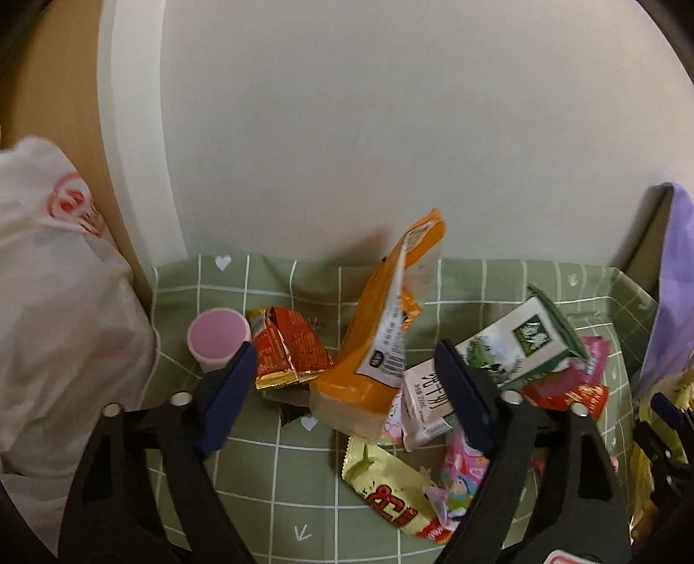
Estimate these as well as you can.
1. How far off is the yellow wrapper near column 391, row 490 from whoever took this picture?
0.140 meters from the camera.
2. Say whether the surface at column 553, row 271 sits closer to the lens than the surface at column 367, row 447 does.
Nope
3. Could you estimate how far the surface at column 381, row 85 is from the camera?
I'd say 0.158 meters.
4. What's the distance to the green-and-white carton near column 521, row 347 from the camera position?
0.163 meters or so.
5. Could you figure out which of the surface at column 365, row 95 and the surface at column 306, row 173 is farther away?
My answer is the surface at column 306, row 173.
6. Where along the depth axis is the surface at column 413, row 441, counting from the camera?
The surface at column 413, row 441 sits about 0.171 meters away.
